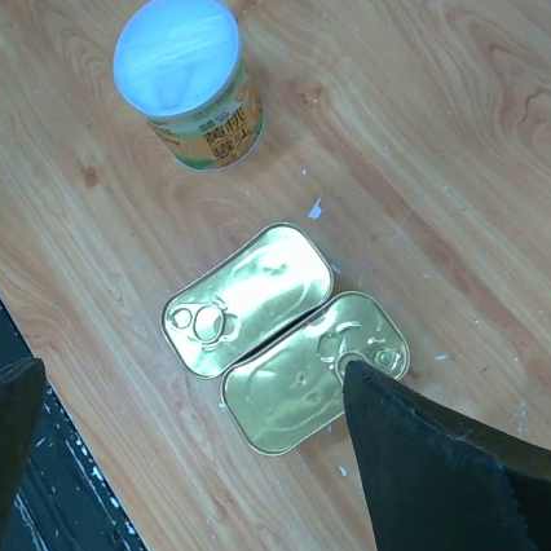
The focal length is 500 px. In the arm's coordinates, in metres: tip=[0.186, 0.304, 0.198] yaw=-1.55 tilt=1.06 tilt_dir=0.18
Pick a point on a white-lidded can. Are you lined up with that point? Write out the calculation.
White-lidded can: at (181, 71)
Spot straight below the gripper: (266, 383)
Error right in the picture ~ -0.038 m
Error up in the picture ~ 0.171 m
Picture right, in the arm's axes = (cos(yaw), sin(yaw)) = (cos(-1.55), sin(-1.55)) = (0.021, -1.000)
Picture up, in the arm's axes = (-sin(yaw), cos(yaw)) = (1.000, 0.021)
Move = error right * picture right + error up * picture up = -0.038 * (0.021, -1.000) + 0.171 * (1.000, 0.021) = (0.170, 0.042) m
Target = tip + move = (0.186, 0.304) + (0.170, 0.042) = (0.356, 0.346) m
Distance to move = sqrt(0.170**2 + 0.042**2) = 0.175 m
Lined up (within 0.02 m)? 0.175 >= 0.02, so no
